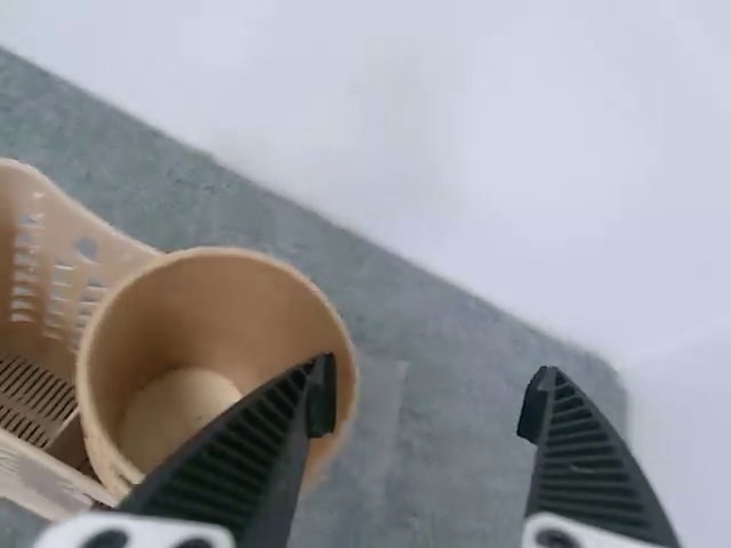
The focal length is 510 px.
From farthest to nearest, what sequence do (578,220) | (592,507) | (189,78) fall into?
(578,220) → (189,78) → (592,507)

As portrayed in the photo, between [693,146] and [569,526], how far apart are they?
371 millimetres

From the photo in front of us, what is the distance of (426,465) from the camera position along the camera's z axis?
1.304 ft

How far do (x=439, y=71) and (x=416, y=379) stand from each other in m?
0.239

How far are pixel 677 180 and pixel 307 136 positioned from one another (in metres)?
0.281

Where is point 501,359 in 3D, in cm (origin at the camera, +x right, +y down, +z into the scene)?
(12.0, 8.1, 49.4)

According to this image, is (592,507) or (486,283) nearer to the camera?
(592,507)

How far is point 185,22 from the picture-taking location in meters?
0.335

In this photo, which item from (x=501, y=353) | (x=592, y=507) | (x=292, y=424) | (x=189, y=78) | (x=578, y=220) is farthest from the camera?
(x=501, y=353)

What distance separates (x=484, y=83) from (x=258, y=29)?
152mm

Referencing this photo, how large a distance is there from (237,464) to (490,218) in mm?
383

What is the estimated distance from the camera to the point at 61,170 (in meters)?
0.345

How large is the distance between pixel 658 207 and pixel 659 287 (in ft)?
0.354

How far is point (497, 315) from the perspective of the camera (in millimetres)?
520

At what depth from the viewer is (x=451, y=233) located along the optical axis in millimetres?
465

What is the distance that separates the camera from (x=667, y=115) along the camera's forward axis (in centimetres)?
34.8

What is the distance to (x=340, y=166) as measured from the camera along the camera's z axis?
417 millimetres

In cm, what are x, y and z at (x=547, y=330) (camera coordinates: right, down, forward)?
(18.2, 6.0, 55.0)

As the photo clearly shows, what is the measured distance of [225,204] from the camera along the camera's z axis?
0.403m

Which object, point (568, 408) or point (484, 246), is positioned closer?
point (568, 408)

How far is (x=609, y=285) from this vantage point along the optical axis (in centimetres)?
49.5

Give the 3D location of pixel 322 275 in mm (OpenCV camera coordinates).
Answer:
(-45, 1, 424)

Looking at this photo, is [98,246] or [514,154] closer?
[98,246]
